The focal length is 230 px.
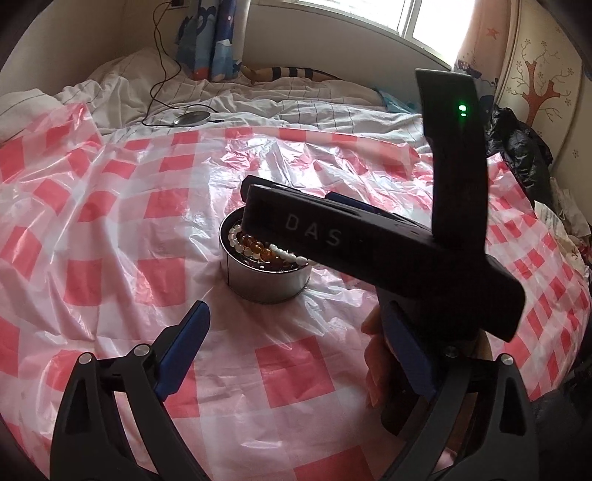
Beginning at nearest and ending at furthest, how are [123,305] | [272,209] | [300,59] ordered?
[272,209], [123,305], [300,59]

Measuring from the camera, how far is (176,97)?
553mm

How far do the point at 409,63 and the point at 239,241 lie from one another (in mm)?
1316

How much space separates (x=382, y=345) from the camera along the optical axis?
0.118 meters

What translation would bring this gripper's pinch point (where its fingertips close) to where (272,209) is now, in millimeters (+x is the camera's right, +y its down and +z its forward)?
(-8, -47, -41)

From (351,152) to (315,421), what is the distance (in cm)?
47.5

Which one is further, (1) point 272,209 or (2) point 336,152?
(2) point 336,152

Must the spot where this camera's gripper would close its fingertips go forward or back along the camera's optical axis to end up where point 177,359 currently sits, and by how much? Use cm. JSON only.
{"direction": "back", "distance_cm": 5.5}

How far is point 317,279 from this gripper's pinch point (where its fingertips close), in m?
0.117

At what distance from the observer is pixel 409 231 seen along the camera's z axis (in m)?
0.075

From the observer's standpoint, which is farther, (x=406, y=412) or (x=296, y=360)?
(x=296, y=360)

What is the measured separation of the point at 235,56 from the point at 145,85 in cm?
37.1

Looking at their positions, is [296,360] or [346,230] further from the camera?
[296,360]

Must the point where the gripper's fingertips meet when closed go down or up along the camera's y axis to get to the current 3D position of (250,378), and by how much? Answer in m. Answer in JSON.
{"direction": "down", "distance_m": 0.080}

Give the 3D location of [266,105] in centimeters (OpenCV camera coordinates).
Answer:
(-8.4, -42.1, 61.8)

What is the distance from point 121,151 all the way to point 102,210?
0.636 ft

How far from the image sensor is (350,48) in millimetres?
770

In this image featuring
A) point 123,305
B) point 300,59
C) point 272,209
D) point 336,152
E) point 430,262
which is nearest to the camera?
point 430,262

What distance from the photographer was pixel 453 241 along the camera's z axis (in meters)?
0.071

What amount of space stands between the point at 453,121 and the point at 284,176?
313mm

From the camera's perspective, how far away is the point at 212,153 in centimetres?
36.1

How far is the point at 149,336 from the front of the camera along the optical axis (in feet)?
0.541

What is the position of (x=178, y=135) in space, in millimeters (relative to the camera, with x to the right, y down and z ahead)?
(-242, -221, 401)

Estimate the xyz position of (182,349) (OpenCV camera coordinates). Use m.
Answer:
(-0.047, 0.046, 0.081)

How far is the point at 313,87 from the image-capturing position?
2.457 ft

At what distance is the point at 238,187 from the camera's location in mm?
321
